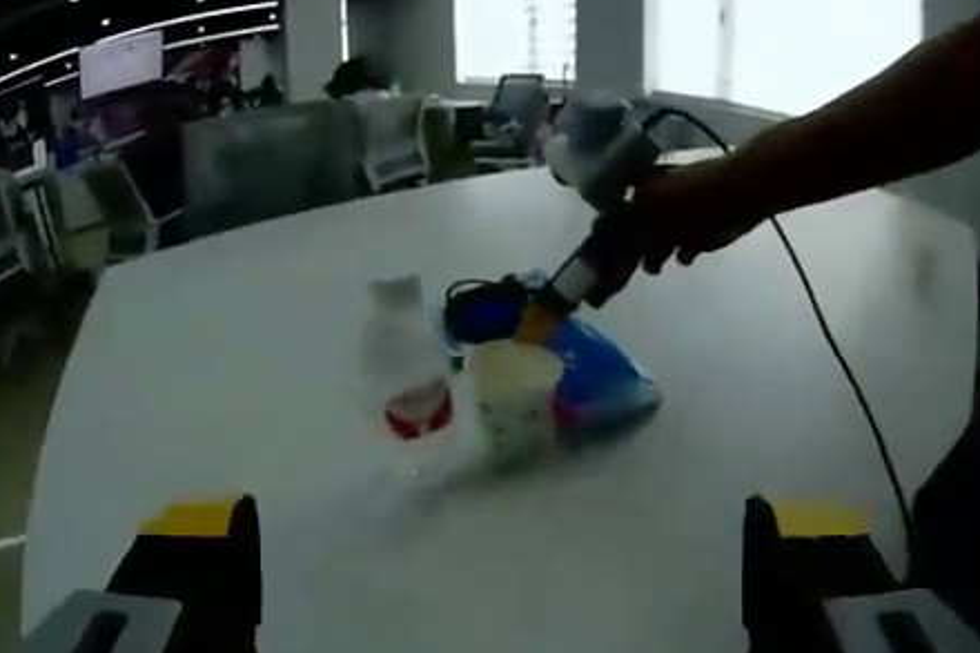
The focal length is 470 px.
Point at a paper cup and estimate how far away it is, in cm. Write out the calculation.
Position in the image: (513, 377)
Edge pixels: (479, 408), (553, 390)
Size in the image = √((553 - 479)² + (408 - 390)²) = 76 px
Physical size ≈ 5.7 cm
Distance = focal length × physical size / size in the image = 470 × 5.7 / 76 = 35.2 cm
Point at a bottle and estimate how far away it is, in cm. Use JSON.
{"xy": [404, 351], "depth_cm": 29.7}
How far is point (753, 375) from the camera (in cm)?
43.9
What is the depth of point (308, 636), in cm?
22.1
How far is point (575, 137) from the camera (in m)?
0.314
